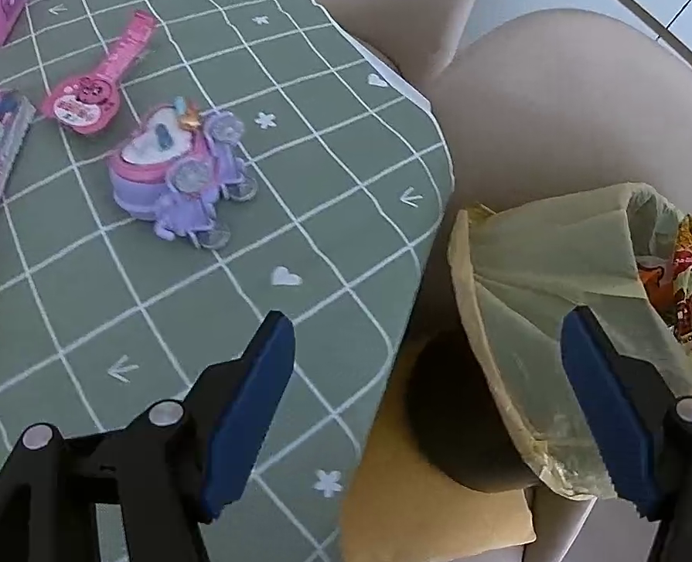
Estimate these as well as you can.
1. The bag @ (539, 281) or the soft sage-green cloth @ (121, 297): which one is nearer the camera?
the soft sage-green cloth
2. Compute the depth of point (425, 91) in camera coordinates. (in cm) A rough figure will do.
36 cm
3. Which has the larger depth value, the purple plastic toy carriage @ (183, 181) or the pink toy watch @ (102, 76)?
the pink toy watch
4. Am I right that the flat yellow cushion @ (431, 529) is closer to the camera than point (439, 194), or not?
no
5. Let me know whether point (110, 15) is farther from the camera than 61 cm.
no
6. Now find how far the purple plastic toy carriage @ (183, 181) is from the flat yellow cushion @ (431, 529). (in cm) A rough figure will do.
40 cm
